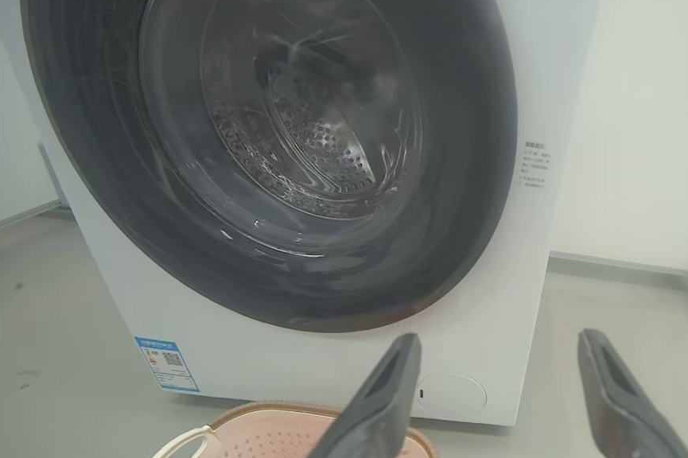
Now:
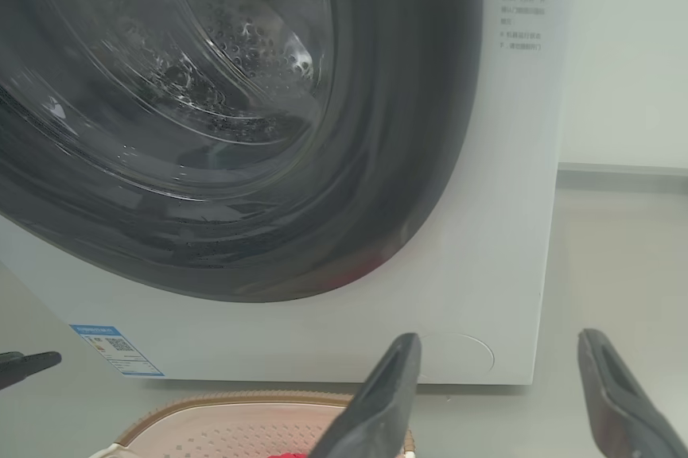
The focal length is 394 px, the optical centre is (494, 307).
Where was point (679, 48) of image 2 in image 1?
[647, 173]
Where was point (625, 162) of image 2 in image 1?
[602, 255]
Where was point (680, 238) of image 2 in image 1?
[644, 320]
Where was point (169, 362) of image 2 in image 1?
[206, 379]
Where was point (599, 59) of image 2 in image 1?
[584, 174]
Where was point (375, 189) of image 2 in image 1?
[422, 258]
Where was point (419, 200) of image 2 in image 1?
[451, 269]
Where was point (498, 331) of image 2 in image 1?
[490, 375]
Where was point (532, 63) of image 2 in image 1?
[534, 192]
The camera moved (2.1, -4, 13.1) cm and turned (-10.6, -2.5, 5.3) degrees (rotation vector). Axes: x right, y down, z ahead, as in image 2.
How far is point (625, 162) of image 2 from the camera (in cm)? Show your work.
In image 1: (602, 255)
Lens distortion: small
Without the rotation = (602, 255) rotated by (10.6, 2.5, -5.3) degrees = (617, 166)
Shift in x = 617 − 625 = -8 px, too small to triangulate
Depth by eye ≈ 101.3 cm
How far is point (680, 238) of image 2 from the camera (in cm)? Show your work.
In image 1: (644, 320)
Lens distortion: small
Without the rotation = (644, 320) rotated by (10.6, 2.5, -5.3) degrees = (664, 231)
Shift in x = 664 − 680 = -16 px
Pixels from centre = 664 − 494 = 170 px
Depth = (focal length × move right − pixels from centre × move ahead) / shift = (394 × 2.1 − 170 × 13.1) / (-16) = (827.4 − 2227) / (-16) = -1399.6 / (-16) = 87.5 cm
